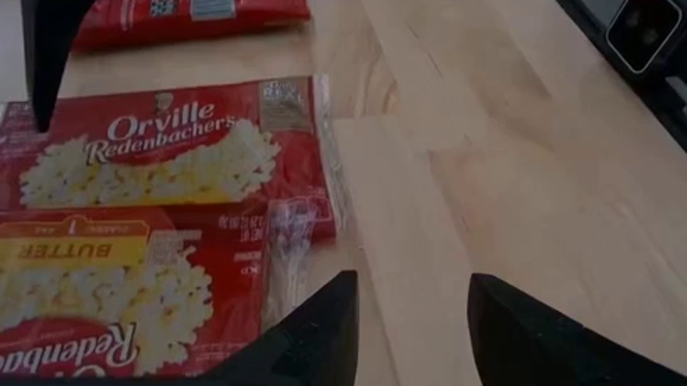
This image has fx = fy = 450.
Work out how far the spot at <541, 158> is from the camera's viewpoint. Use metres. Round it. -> About 0.25 metres
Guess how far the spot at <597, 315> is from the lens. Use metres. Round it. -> About 0.19 metres
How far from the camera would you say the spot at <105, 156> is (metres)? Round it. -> About 0.23 metres
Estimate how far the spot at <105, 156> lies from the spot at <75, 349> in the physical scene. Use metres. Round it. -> About 0.10 metres
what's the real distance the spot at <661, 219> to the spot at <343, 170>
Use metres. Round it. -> About 0.17 metres
